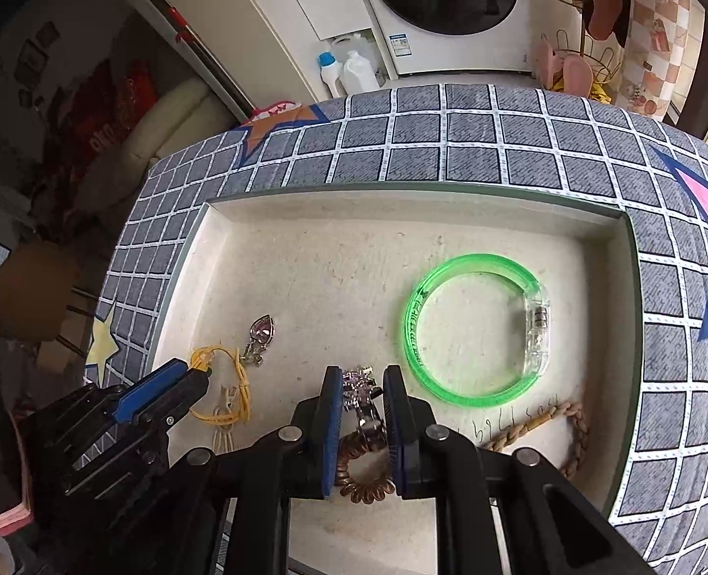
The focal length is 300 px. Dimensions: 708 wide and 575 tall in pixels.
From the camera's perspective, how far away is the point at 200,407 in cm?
18.9

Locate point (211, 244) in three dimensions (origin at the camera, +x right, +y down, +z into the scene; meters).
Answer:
(-0.118, -0.036, 0.229)

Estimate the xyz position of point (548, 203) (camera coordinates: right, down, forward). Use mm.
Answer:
(98, -44, 126)

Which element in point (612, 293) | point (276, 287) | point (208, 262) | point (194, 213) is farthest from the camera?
point (194, 213)

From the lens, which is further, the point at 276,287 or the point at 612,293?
the point at 276,287

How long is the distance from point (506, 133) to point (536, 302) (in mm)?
136

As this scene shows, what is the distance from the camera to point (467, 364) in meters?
0.139

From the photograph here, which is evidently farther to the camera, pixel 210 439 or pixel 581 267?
pixel 210 439

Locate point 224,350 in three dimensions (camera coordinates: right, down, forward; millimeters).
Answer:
(-91, 44, 196)

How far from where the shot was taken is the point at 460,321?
148 mm

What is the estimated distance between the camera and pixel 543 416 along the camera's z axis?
110mm

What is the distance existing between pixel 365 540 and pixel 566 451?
117 mm

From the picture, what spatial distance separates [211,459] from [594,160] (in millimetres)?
264

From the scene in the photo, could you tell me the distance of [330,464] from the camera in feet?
0.222

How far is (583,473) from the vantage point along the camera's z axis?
0.093 m

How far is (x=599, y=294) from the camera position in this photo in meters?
0.123

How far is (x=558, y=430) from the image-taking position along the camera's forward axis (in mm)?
110

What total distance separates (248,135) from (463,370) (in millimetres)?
310

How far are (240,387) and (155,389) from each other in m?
0.057

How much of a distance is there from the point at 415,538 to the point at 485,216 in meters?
0.180

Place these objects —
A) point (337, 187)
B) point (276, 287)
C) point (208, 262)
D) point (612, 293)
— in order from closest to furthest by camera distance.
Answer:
point (612, 293) < point (337, 187) < point (276, 287) < point (208, 262)

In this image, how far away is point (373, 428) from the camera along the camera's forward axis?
0.128m

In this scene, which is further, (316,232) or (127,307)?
(127,307)
